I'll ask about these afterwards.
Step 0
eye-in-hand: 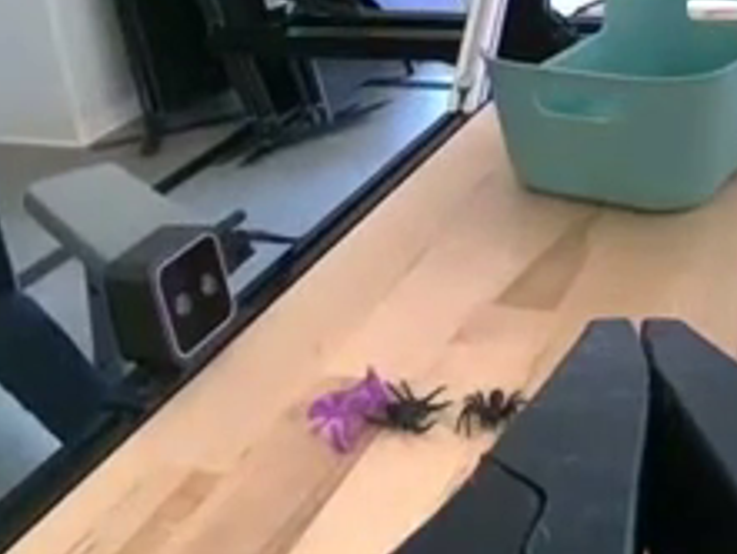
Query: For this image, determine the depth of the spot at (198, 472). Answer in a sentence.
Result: The distance from the camera to the spot at (198, 472) is 41.8 centimetres.
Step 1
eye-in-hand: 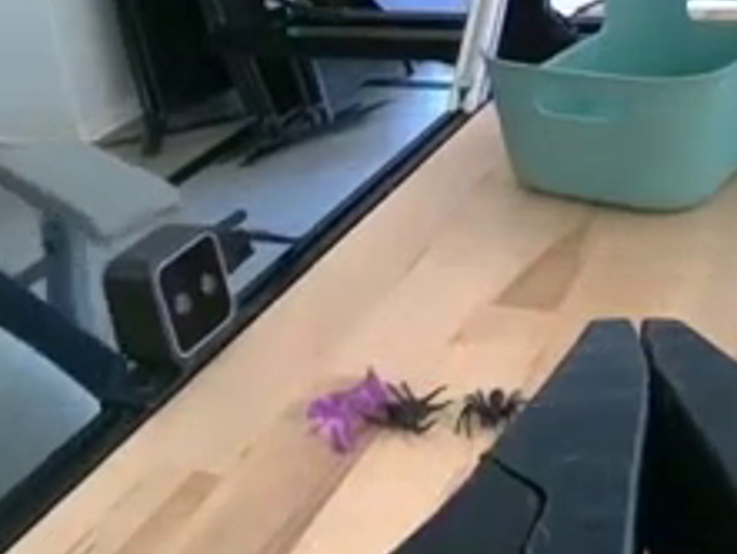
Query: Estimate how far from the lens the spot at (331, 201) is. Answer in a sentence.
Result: Relative to the camera, the spot at (331, 201) sits at a depth of 66.9 centimetres.
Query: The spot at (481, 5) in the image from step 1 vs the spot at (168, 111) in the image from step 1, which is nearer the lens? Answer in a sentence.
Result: Between the spot at (481, 5) in the image from step 1 and the spot at (168, 111) in the image from step 1, the one that comes first in depth is the spot at (481, 5) in the image from step 1.
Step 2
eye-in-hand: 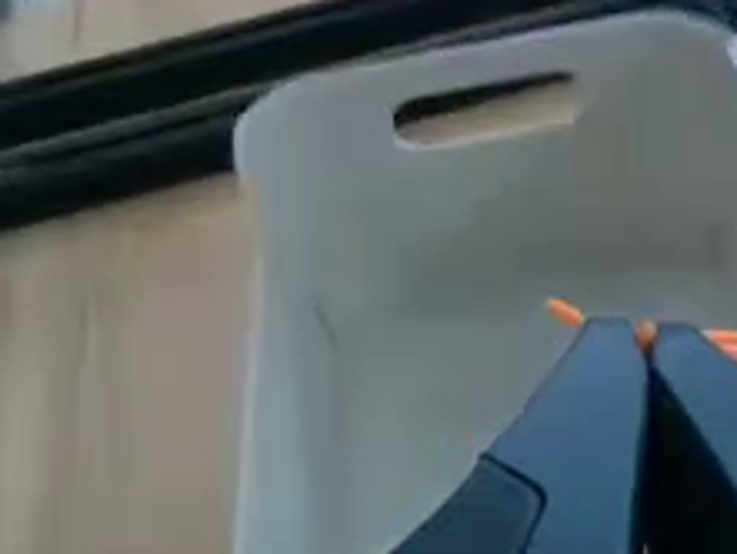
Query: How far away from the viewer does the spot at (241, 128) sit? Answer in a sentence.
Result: From the look of it, the spot at (241, 128) is 30.2 centimetres from the camera.
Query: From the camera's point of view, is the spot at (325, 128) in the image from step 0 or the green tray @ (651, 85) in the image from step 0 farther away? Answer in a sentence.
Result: Of the green tray @ (651, 85) in the image from step 0 and the spot at (325, 128) in the image from step 0, the camera is farther from the spot at (325, 128) in the image from step 0.
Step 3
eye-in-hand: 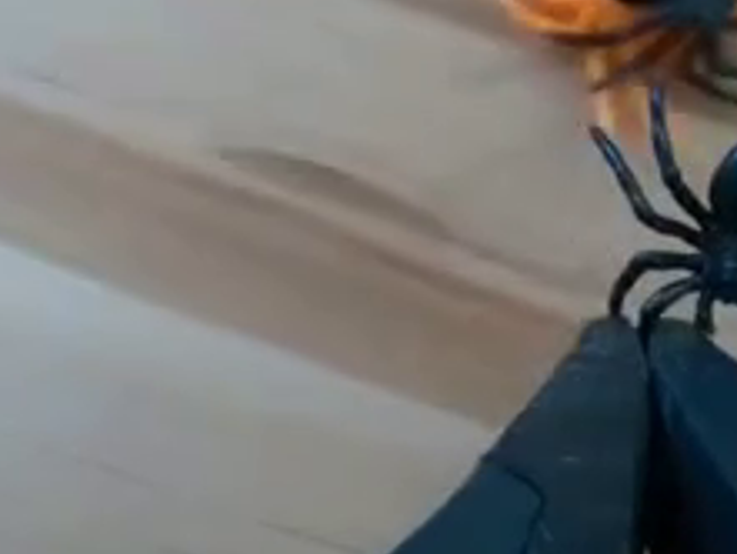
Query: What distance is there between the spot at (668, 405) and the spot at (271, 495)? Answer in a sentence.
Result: The Euclidean distance from the spot at (668, 405) to the spot at (271, 495) measures 6.9 centimetres.
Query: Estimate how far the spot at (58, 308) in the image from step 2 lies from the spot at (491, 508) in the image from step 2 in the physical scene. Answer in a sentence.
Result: The distance of the spot at (491, 508) in the image from step 2 from the spot at (58, 308) in the image from step 2 is about 34.1 centimetres.
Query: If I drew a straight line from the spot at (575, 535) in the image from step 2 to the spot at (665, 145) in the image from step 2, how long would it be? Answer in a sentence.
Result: A straight line from the spot at (575, 535) in the image from step 2 to the spot at (665, 145) in the image from step 2 would be 26.7 centimetres long.
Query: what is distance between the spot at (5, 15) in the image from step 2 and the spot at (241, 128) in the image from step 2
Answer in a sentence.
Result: distance from the spot at (5, 15) in the image from step 2 to the spot at (241, 128) in the image from step 2 is roughly 29.6 centimetres
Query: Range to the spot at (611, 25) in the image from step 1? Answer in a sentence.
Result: The range from the camera to the spot at (611, 25) in the image from step 1 is 64.1 centimetres.
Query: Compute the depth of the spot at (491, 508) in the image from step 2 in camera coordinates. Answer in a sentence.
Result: The distance from the camera to the spot at (491, 508) in the image from step 2 is 6.8 centimetres.
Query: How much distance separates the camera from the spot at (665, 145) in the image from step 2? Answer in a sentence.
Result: The camera is separated from the spot at (665, 145) in the image from step 2 by 31.4 centimetres.
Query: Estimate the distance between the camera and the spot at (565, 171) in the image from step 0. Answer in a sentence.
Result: The camera depth at the spot at (565, 171) in the image from step 0 is 56.7 centimetres.
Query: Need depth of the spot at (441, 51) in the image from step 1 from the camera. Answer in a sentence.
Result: The camera depth at the spot at (441, 51) in the image from step 1 is 87.4 centimetres.
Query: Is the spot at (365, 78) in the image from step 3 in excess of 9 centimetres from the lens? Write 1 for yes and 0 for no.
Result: 1
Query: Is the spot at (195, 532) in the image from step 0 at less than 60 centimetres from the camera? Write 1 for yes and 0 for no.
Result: 1
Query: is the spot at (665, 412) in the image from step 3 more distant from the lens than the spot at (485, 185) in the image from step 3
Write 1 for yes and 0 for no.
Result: 0
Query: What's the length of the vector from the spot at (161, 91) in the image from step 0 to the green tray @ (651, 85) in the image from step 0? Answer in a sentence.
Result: The straight-line distance between the spot at (161, 91) in the image from step 0 and the green tray @ (651, 85) in the image from step 0 is 284.4 centimetres.
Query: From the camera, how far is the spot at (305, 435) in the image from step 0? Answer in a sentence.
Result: The z-distance from the camera to the spot at (305, 435) in the image from step 0 is 42.9 centimetres.
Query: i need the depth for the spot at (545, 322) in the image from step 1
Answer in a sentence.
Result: The spot at (545, 322) in the image from step 1 appears at a camera distance of 47.5 centimetres.
